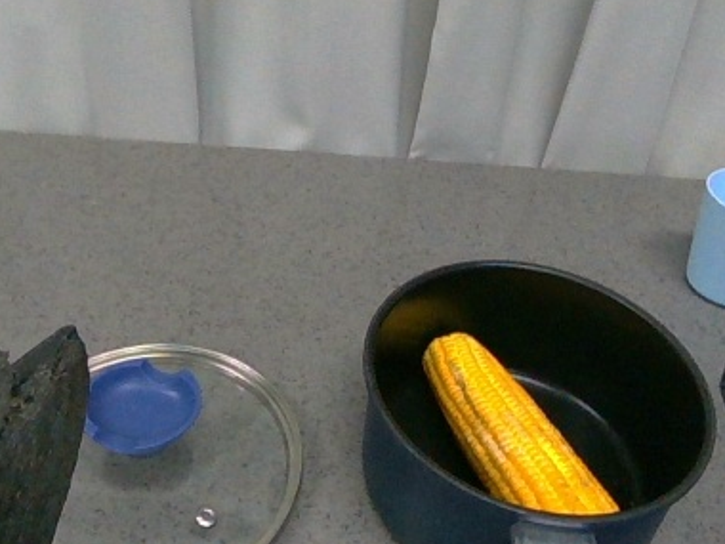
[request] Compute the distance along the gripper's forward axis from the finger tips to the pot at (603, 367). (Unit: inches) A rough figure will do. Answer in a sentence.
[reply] The forward distance from the fingertips along the gripper's pointing direction to the pot at (603, 367) is 10 in.
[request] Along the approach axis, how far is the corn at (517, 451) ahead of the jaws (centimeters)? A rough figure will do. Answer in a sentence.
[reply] In the pointing direction, the distance still to close between the jaws and the corn at (517, 451) is 18 cm.
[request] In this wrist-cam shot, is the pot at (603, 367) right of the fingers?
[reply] Yes
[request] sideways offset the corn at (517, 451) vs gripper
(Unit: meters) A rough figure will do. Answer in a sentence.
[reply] Laterally, the corn at (517, 451) lies away from the gripper tips by 0.08 m right.
